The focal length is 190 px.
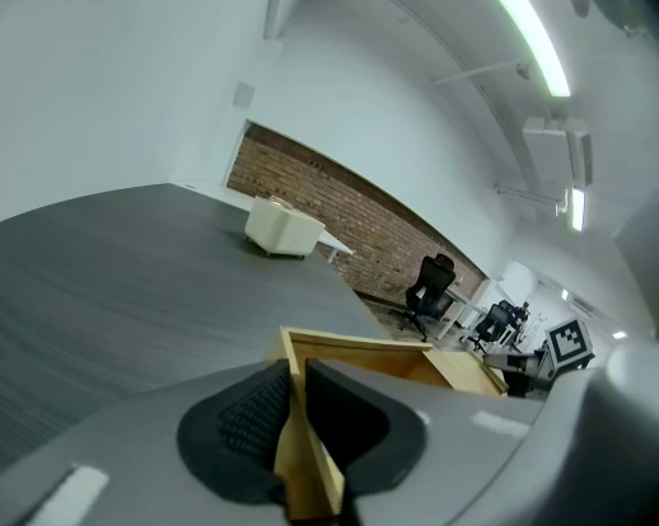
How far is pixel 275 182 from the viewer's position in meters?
1.729

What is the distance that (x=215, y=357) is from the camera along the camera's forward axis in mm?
154

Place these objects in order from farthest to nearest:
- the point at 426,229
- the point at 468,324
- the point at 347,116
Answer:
the point at 468,324
the point at 426,229
the point at 347,116

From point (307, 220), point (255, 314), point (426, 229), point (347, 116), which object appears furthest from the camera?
point (426, 229)

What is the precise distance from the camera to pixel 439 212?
244.6 cm

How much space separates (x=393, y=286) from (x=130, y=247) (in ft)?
9.628

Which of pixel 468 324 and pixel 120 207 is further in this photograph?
pixel 468 324

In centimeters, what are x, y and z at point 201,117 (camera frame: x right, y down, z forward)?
(-66.2, -81.8, 75.7)

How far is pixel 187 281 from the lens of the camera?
224 millimetres

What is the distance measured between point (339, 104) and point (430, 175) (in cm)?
136.1

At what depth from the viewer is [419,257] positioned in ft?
9.135

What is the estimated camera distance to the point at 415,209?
2285 mm

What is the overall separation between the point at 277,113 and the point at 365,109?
857mm

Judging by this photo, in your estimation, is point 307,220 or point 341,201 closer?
point 307,220

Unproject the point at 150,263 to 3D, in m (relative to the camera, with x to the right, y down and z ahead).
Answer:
(-0.256, -0.001, 0.205)

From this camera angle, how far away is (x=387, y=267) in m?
2.644

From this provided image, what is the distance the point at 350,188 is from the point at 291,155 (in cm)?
70.9

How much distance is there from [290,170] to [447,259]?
198.5cm

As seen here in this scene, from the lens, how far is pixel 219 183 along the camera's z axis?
1.376m

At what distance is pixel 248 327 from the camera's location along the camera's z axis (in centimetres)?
21.9

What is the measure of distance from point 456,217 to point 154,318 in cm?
326.2

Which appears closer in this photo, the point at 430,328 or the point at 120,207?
the point at 120,207

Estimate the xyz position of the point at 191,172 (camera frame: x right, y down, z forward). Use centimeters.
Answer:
(-86.4, -60.4, 97.1)
